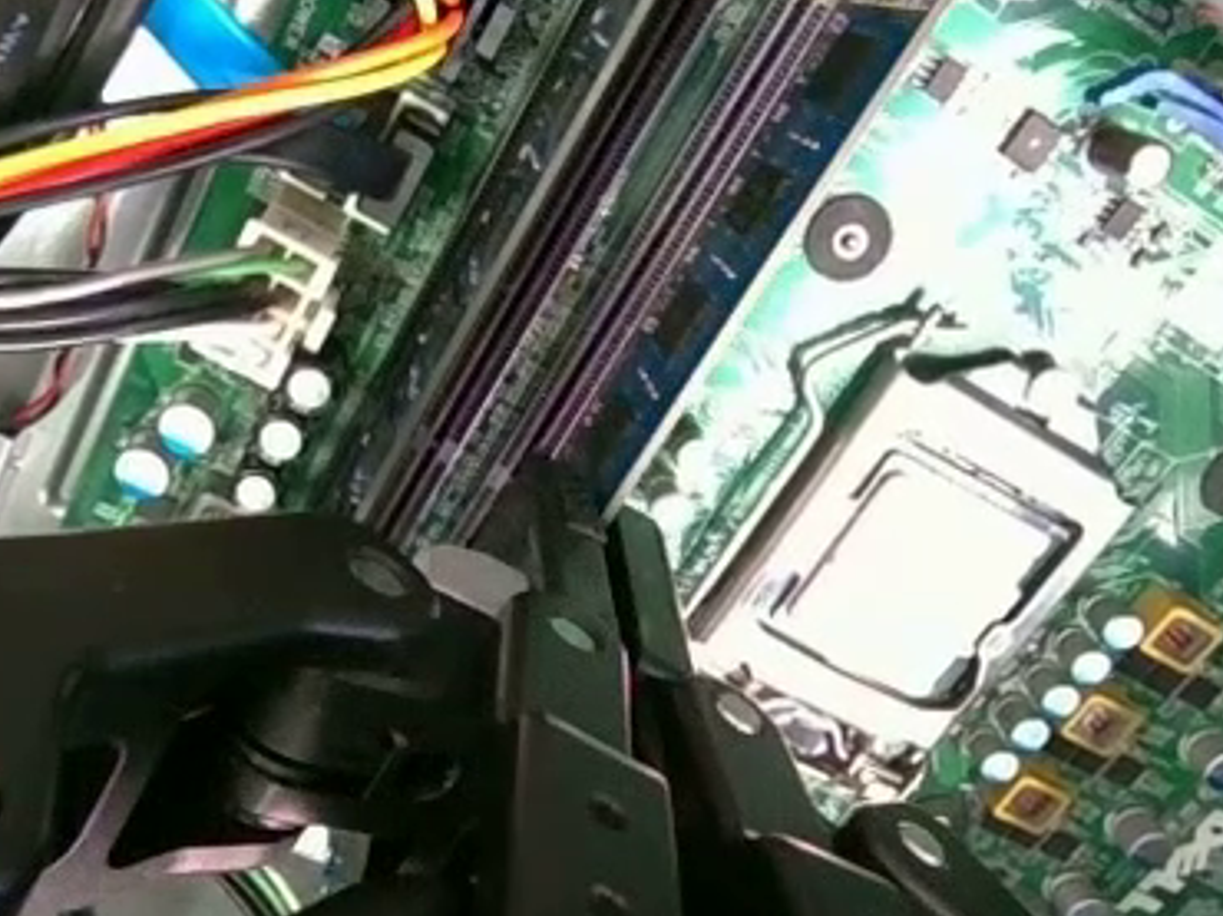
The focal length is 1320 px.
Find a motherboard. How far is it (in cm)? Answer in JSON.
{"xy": [1049, 348], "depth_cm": 18.6}
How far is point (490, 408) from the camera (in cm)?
18.6
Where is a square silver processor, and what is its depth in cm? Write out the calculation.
Pixel: (923, 537)
Endpoints: (800, 700), (1020, 418)
Span in pixels = sqrt((1020 - 800)**2 + (700 - 418)**2) = 358 px
Physical span ~ 5.4 cm
Distance = focal length * physical span / span in pixels = 1320 * 5.4 / 358 = 19.9 cm
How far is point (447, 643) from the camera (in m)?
0.123
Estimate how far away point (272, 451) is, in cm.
18.2
